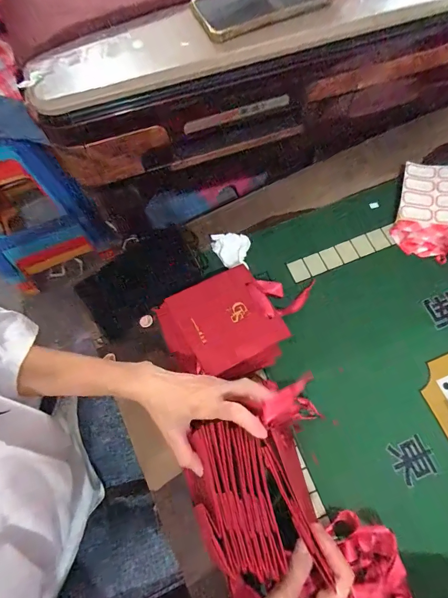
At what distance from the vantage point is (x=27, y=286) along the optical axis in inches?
44.67

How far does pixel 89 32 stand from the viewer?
430 mm

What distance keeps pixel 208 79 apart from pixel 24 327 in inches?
14.81

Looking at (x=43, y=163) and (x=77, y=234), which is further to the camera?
(x=77, y=234)

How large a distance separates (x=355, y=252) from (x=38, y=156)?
29.01 inches

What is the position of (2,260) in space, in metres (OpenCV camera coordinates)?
(-0.657, -0.113, 1.059)

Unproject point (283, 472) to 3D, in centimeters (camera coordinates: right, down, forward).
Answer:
(6.2, 18.0, 34.0)

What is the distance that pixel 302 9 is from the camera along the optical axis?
42.5 cm

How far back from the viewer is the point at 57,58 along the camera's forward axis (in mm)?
411

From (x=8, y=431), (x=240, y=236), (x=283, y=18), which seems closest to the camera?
(x=8, y=431)

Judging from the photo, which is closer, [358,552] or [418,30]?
[358,552]

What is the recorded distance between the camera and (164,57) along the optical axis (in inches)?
16.89

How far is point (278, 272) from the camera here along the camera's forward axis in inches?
23.16

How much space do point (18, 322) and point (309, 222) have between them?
477 mm

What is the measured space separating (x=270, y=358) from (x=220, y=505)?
211 mm

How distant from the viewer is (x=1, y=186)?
0.888 meters

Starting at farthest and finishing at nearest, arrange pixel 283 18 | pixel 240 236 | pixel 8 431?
pixel 240 236
pixel 283 18
pixel 8 431

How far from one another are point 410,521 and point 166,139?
0.638 metres

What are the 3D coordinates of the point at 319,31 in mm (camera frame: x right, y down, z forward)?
(117, -321, 426)

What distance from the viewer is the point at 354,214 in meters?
0.611

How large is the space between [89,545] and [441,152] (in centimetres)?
91.4

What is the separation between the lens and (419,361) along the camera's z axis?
0.527m

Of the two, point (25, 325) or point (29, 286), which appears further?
point (29, 286)
